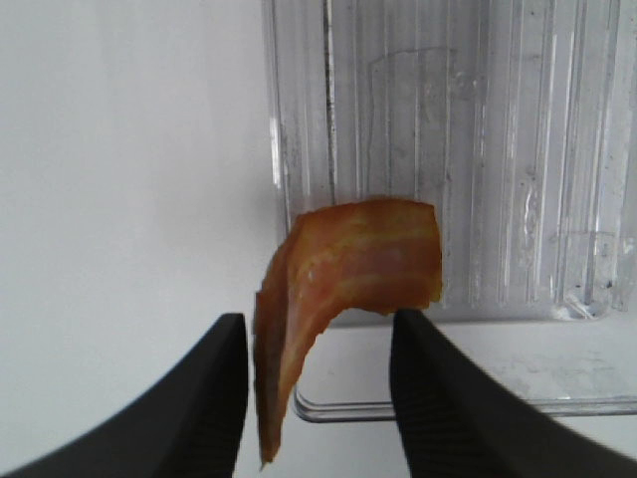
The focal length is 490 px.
(1) How far is the bacon strip at pixel (348, 270) from where the picture was taken? Answer in a sentence.
Solution: The distance from the camera to the bacon strip at pixel (348, 270) is 18.6 centimeters.
(2) How far do you reckon the point at (411, 270) is from the bacon strip at pixel (348, 270)? Answer in a sentence.
Solution: The point at (411, 270) and the bacon strip at pixel (348, 270) are 2.5 centimeters apart.
(3) Let me know the depth of the point at (478, 21). Answer in a sentence.
Solution: The z-distance from the camera to the point at (478, 21) is 17.3 centimeters.
(4) Roughly how far is the point at (478, 21) from the point at (539, 358) in the actual scene? Answer in a sentence.
Solution: A string stretched from the point at (478, 21) to the point at (539, 358) would measure 13.4 centimeters.
